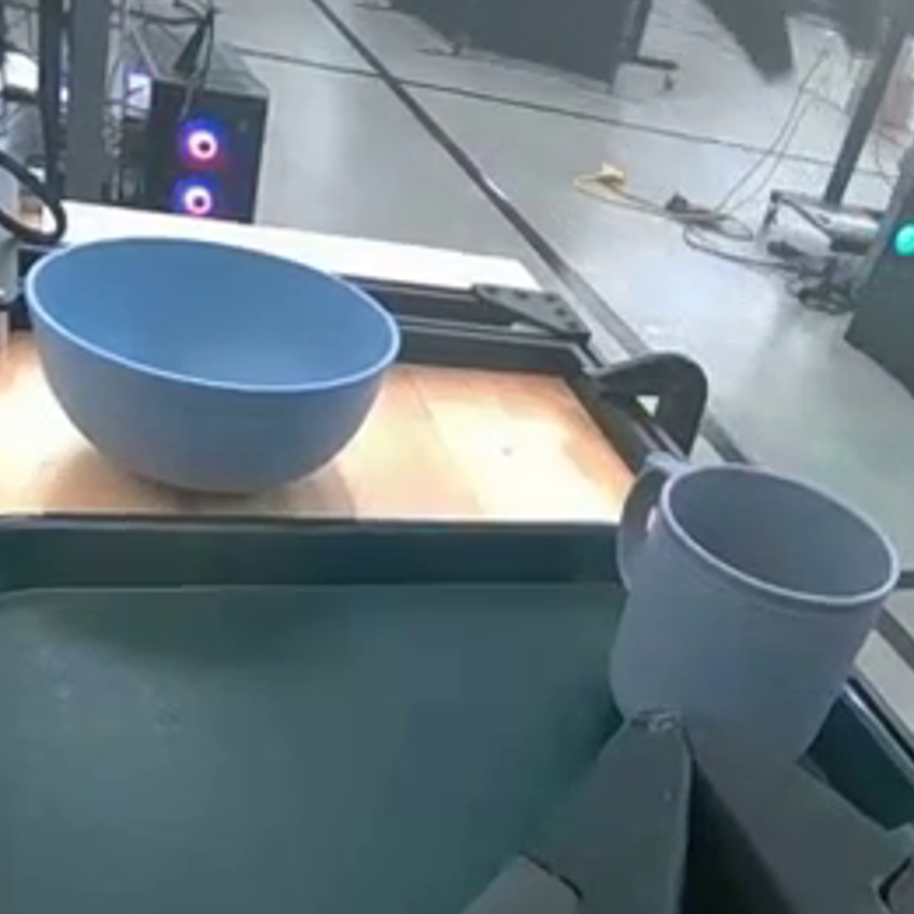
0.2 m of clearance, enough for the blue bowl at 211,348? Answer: Yes.
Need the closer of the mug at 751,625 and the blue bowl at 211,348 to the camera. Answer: The mug.
